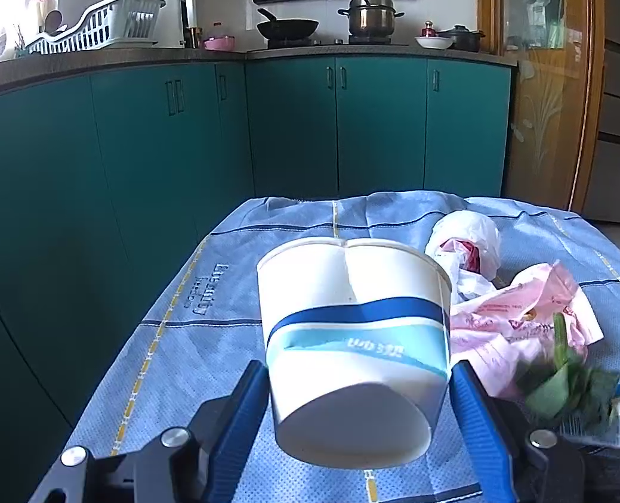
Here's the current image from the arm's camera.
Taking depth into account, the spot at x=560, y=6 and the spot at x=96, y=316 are 176.7 centimeters apart.
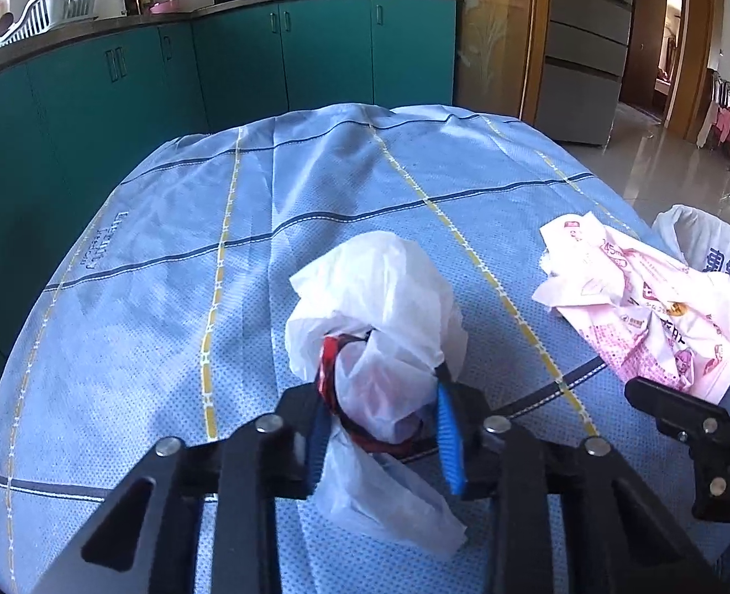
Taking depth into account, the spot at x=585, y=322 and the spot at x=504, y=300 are 4.8 centimeters apart.
